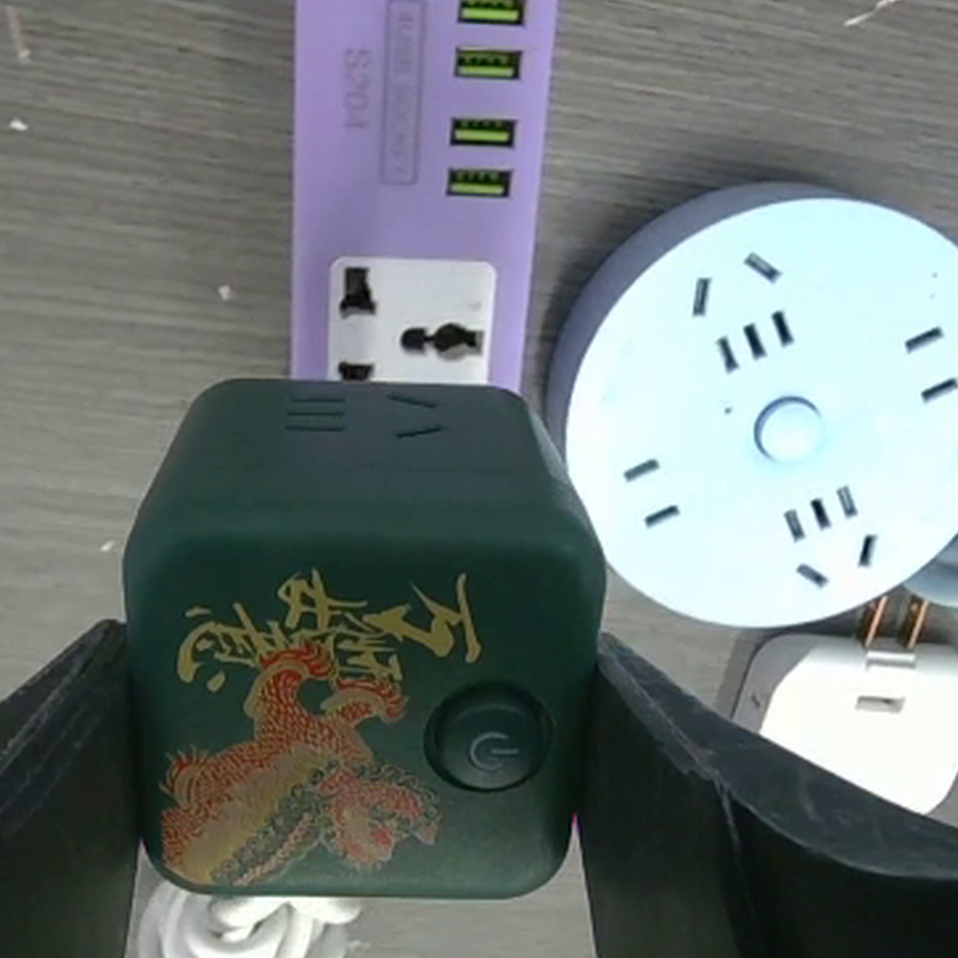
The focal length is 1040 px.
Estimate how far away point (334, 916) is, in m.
0.27
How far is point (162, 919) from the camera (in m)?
0.29
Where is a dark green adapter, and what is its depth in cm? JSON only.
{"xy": [366, 567], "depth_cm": 11.5}
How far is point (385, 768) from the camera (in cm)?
12.4
